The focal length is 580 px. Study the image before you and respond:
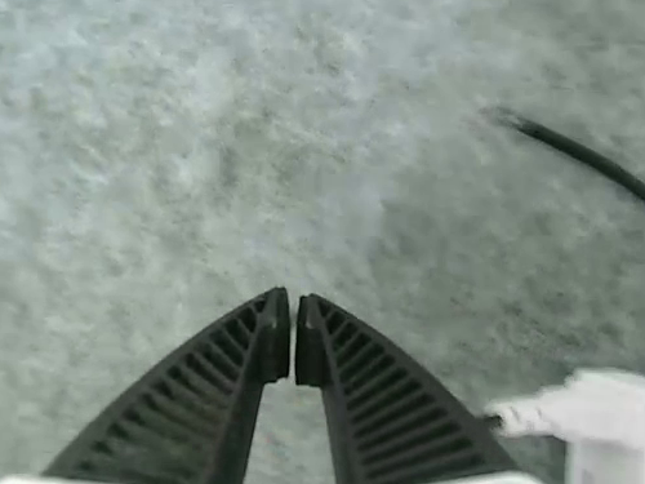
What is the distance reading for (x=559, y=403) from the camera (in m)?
0.156

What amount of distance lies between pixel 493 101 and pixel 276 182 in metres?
0.072

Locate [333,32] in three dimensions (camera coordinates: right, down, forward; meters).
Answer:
(0.003, -0.066, 0.182)

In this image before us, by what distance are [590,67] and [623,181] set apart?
37mm

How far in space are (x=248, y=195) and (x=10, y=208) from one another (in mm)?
75

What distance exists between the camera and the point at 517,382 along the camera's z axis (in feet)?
0.586

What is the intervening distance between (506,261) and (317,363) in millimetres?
86

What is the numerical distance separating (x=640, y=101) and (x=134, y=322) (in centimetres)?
17.0

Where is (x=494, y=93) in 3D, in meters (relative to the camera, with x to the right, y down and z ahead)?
(0.054, -0.046, 0.181)

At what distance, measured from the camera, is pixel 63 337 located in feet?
0.590

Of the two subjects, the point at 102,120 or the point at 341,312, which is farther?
the point at 102,120

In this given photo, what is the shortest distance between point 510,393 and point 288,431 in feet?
0.220

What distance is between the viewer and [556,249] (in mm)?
180

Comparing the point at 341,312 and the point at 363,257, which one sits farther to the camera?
the point at 363,257

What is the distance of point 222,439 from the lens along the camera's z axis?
0.089 metres

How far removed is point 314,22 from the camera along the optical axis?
0.599ft

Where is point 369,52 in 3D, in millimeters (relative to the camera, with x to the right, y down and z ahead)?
(15, -60, 182)

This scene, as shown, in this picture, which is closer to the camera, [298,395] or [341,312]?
[341,312]

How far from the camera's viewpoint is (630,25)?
182mm

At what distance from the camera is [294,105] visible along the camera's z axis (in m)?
0.182

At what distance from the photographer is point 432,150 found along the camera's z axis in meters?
0.181
